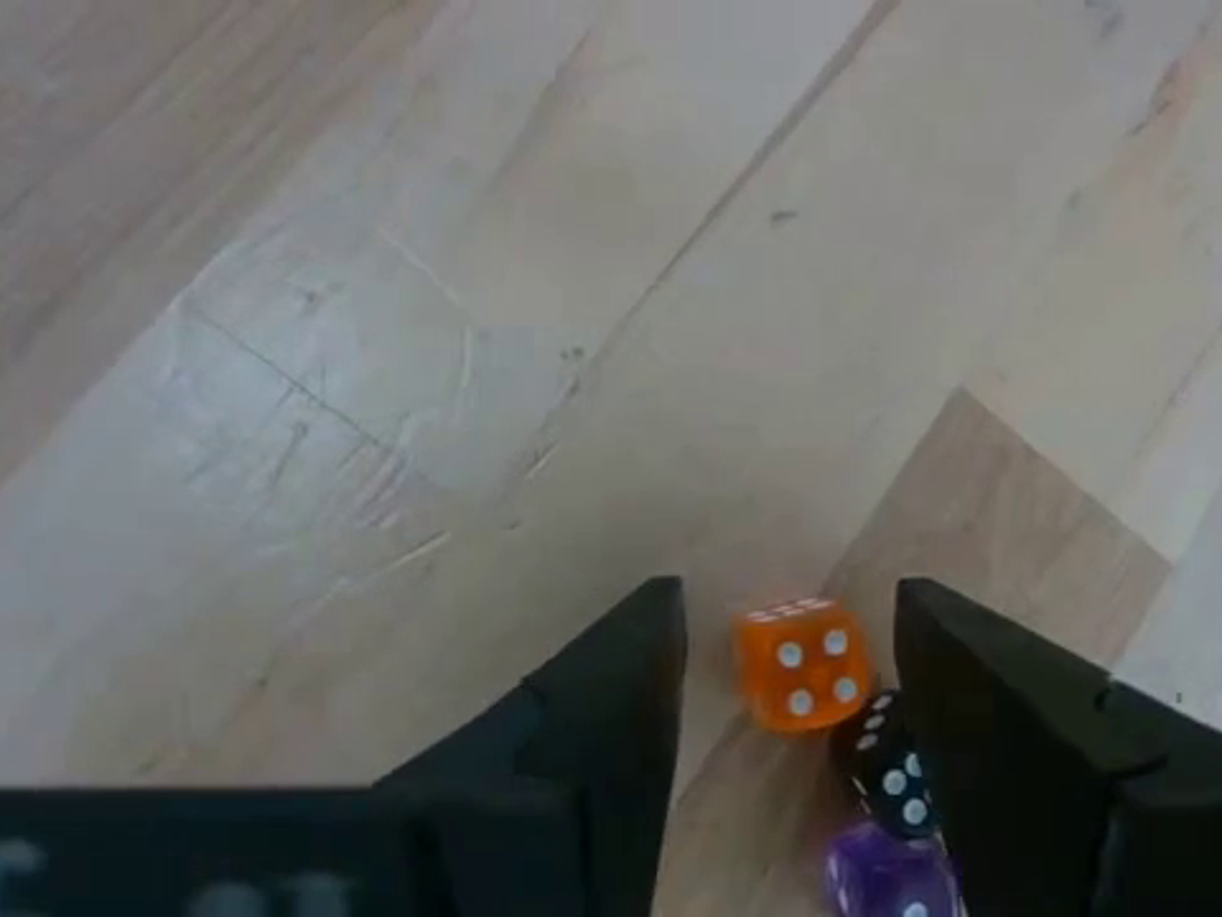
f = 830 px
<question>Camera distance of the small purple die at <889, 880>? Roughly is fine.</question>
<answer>The small purple die at <889, 880> sits 4in from the camera.</answer>
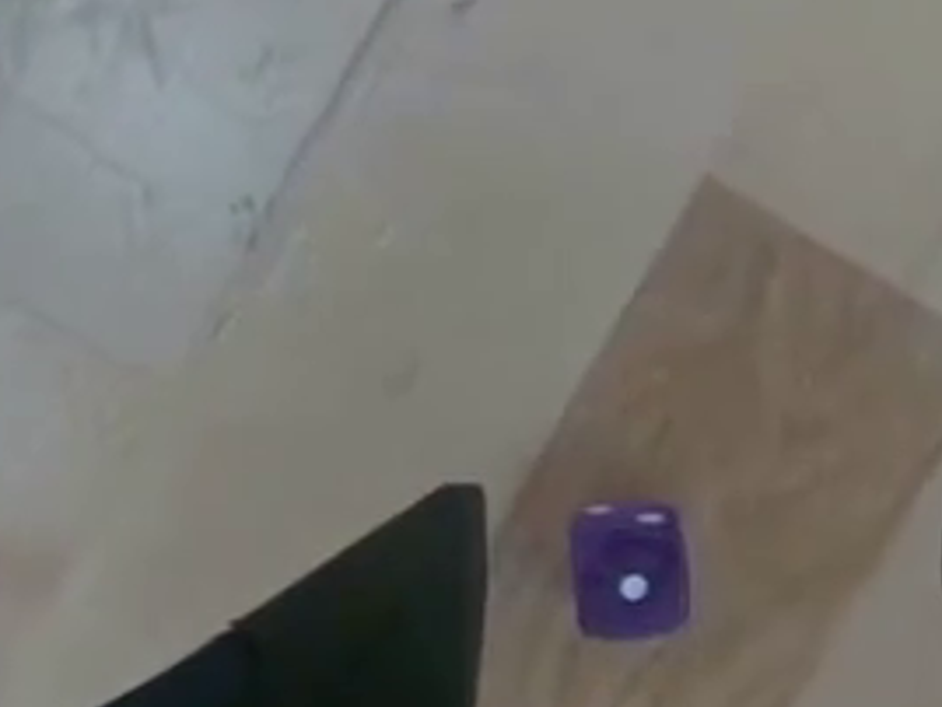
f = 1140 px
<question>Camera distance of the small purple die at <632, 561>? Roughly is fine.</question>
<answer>The small purple die at <632, 561> sits 5in from the camera.</answer>
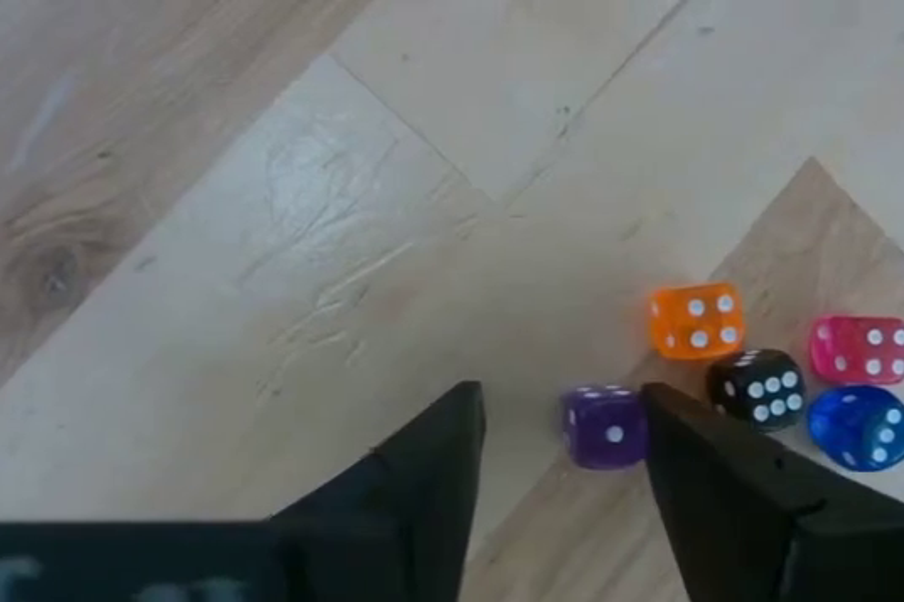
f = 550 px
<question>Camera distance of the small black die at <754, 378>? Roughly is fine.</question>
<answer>The small black die at <754, 378> sits 4in from the camera.</answer>
